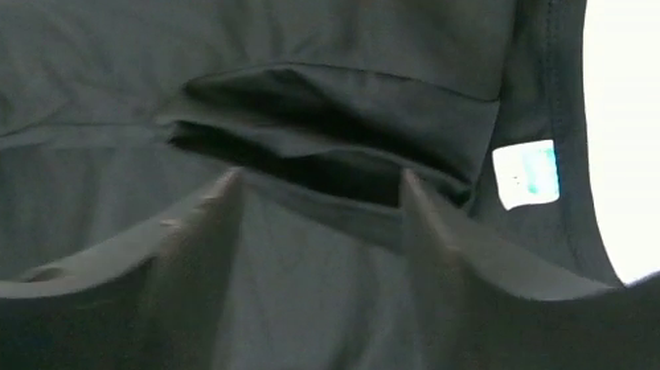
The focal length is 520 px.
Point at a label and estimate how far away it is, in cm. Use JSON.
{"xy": [525, 173], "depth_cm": 21.4}
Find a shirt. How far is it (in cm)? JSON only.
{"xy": [303, 0], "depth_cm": 23.3}
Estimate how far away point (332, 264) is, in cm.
26.7
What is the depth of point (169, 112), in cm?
27.1
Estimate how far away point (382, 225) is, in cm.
24.0
